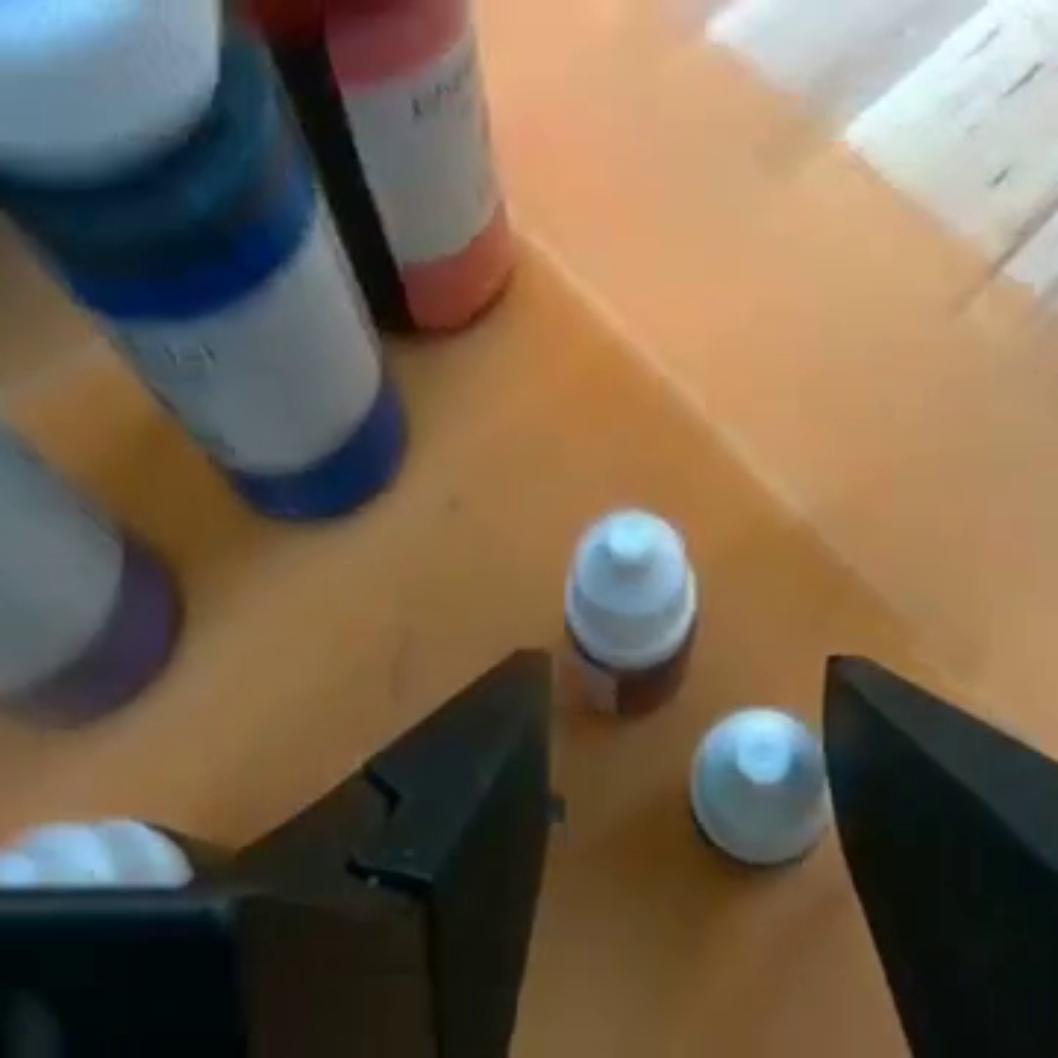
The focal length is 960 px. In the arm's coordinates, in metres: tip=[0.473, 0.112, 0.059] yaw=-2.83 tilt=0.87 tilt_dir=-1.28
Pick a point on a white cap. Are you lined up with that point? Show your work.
White cap: at (72, 77)
Where the gripper would land if lowered vertically: (685, 778)
Gap right in the picture ≈ -0.061 m
Gap up in the picture ≈ 0.044 m
Picture right, in the arm's axes = (cos(yaw), sin(yaw)) = (cos(-2.83), sin(-2.83)) = (-0.952, -0.307)
Picture up, in the arm's axes = (-sin(yaw), cos(yaw)) = (0.307, -0.952)
Move = gap right × picture right + gap up × picture up = -0.061 × (-0.952, -0.307) + 0.044 × (0.307, -0.952) = (0.072, -0.023) m
Goal = tip + move = (0.473, 0.112) + (0.072, -0.023) = (0.545, 0.089) m
Length of the move = √(0.072² + (-0.023)²) = 0.076 m
Lined up (within 0.02 m)? 0.076 ≥ 0.02, so no
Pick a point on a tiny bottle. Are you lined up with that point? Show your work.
Tiny bottle: at (633, 577)
Where the gripper would land if lowered vertically: (685, 778)
Gap right in the picture ≈ -0.008 m
Gap up in the picture ≈ 0.015 m
Picture right, in the arm's axes = (cos(yaw), sin(yaw)) = (cos(-2.83), sin(-2.83)) = (-0.952, -0.307)
Picture up, in the arm's axes = (-sin(yaw), cos(yaw)) = (0.307, -0.952)
Move = gap right × picture right + gap up × picture up = -0.008 × (-0.952, -0.307) + 0.015 × (0.307, -0.952) = (0.012, -0.012) m
Goal = tip + move = (0.473, 0.112) + (0.012, -0.012) = (0.485, 0.100) m
Length of the move = √(0.012² + (-0.012)²) = 0.017 m
Lined up (within 0.02 m)? 0.017 < 0.02, so yes
